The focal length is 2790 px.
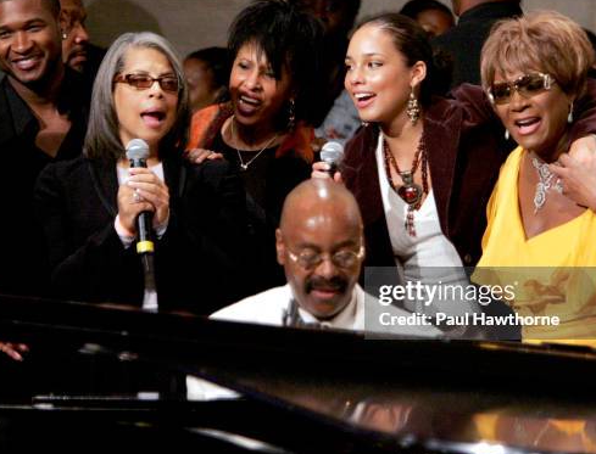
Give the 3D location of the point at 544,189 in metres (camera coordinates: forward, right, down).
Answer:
(7.60, 0.67, -0.10)

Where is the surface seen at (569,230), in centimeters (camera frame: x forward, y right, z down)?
(738, 72, 1)

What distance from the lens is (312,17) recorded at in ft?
29.9

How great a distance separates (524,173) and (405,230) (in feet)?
1.27

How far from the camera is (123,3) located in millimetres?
12939

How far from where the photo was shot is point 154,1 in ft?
42.9

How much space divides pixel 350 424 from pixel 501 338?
7.60ft

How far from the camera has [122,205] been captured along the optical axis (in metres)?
6.88

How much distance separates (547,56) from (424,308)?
2.50ft

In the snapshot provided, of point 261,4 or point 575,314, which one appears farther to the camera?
point 261,4

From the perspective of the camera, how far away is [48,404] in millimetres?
5944

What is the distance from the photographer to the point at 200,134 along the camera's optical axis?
29.8 feet

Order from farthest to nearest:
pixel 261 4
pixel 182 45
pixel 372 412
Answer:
pixel 182 45, pixel 261 4, pixel 372 412

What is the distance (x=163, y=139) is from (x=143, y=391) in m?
0.95

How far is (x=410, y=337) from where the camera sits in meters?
5.61

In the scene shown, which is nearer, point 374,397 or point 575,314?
point 374,397

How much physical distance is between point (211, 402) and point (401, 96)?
2479mm

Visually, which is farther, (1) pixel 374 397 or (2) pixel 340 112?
(2) pixel 340 112

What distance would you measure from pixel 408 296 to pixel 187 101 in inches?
34.7

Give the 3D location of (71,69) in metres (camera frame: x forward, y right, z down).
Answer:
(9.41, -0.77, -0.53)

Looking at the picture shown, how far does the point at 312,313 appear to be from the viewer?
20.5 ft

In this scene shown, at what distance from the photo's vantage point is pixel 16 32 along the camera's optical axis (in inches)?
352

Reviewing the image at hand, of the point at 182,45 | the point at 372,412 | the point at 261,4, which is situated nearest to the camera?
the point at 372,412
